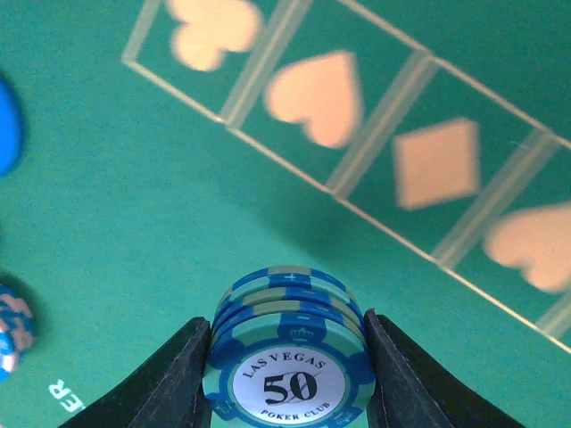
- the surface at (411, 14) compared to the surface at (28, 278), nearer: the surface at (411, 14)
- the surface at (200, 335) compared to the surface at (543, 241), nearer: the surface at (200, 335)
- the surface at (197, 360) compared to the surface at (511, 251), nearer: the surface at (197, 360)
- the surface at (236, 210) depth value: 132 mm
- the surface at (28, 278) ↔ the surface at (200, 335) distance: 123 mm
